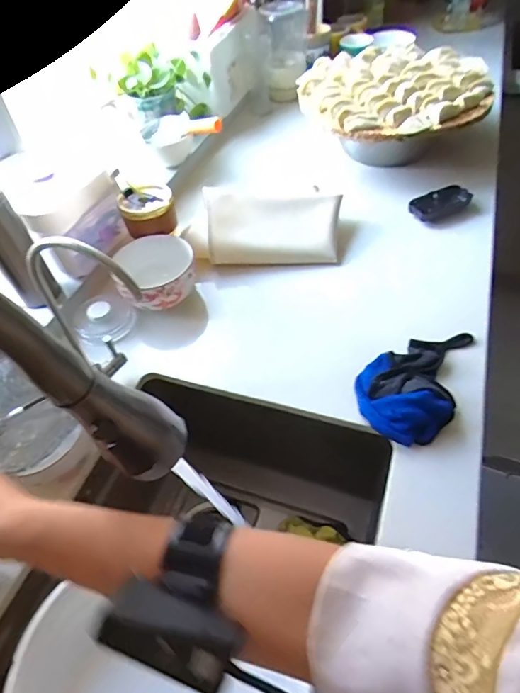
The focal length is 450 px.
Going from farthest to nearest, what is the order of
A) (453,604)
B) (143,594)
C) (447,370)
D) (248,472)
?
(248,472) → (447,370) → (143,594) → (453,604)

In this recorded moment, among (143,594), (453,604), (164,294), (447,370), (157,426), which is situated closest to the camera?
(453,604)

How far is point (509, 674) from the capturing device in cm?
17.3

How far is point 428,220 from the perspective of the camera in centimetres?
78.7

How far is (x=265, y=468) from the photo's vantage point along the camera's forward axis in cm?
73.3

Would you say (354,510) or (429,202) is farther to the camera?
(429,202)

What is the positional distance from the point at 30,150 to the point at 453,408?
756 millimetres

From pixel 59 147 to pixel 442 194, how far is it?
0.671 m

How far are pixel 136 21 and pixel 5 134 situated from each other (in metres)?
0.597

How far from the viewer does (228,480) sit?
73.2 cm

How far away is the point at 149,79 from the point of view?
83.5 cm

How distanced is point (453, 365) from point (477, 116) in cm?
46.7

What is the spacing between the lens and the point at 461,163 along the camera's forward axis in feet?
2.864

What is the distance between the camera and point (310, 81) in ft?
2.909

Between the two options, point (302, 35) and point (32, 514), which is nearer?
point (32, 514)

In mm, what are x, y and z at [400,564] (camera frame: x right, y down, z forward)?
(72, 112, 229)

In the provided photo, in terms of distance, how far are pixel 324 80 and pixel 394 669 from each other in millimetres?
968

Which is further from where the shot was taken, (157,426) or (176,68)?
(176,68)

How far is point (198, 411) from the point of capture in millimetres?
739

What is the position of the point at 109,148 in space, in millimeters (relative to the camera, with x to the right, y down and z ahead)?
(-260, -342, 773)

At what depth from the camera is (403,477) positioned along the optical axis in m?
0.503

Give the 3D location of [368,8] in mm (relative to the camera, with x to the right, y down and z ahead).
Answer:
(335, -1043, 1381)

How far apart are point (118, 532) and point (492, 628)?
0.203 m
